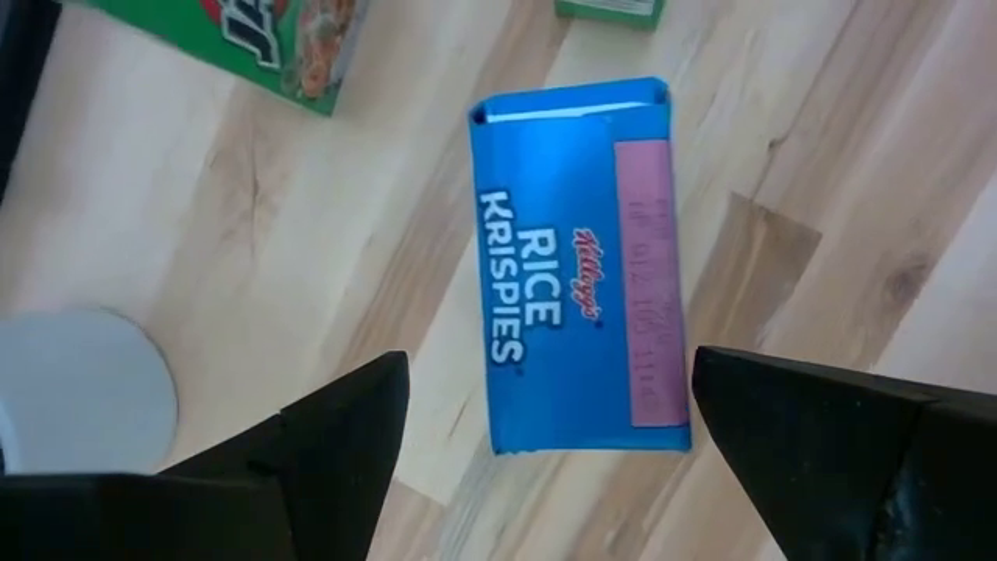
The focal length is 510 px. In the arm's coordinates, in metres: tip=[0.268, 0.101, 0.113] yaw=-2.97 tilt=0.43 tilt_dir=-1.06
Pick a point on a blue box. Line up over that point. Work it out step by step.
Blue box: pixel (580, 268)
Going straight down, the gripper lands at: (549, 372)
Offset right in the picture ≈ 0.007 m
Offset up in the picture ≈ 0.021 m
Picture right, in the arm's axes = (cos(yaw), sin(yaw)) = (cos(-2.97), sin(-2.97)) = (-0.985, -0.171)
Picture up, in the arm's axes = (-sin(yaw), cos(yaw)) = (0.171, -0.985)
Move = offset right × picture right + offset up × picture up = 0.007 × (-0.985, -0.171) + 0.021 × (0.171, -0.985) = (-0.003, -0.022) m
Target = tip + move = (0.268, 0.101) + (-0.003, -0.022) = (0.265, 0.079) m
Length of the move = √((-0.003)² + (-0.022)²) = 0.022 m
Already lined up (within 0.02 m)? 0.022 ≥ 0.02, so no
